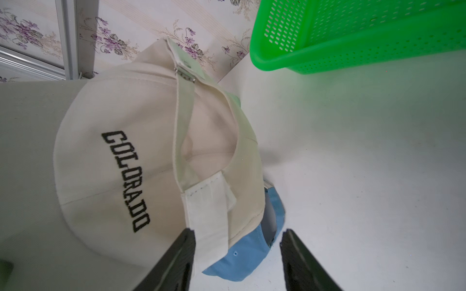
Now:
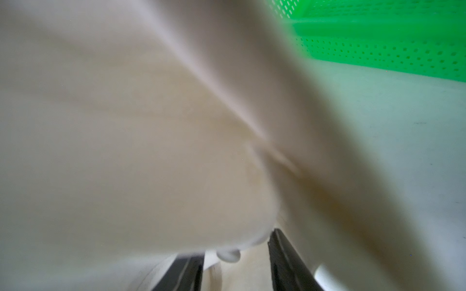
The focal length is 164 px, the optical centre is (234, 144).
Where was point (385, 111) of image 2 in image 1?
[423, 97]
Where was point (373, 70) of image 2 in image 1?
[394, 63]
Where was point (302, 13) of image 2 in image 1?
[306, 36]
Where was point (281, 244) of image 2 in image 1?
on the gripper
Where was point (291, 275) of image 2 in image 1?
on the gripper
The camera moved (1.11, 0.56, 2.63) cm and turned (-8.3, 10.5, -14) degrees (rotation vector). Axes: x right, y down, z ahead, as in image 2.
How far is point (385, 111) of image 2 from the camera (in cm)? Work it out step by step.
Match in image 1: (423, 97)
Lens distortion: small
With the camera's turn undone = (423, 97) rotated by (8.3, -10.5, 14) degrees = (376, 119)
Disparity in x = 376 - 385 = -9 px, too small to triangulate
Depth by eye ≈ 18.5 cm
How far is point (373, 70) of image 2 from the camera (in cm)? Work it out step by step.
Match in image 1: (394, 63)
Lens distortion: small, but non-square pixels can throw off triangulation
Depth by eye ≈ 20.1 cm
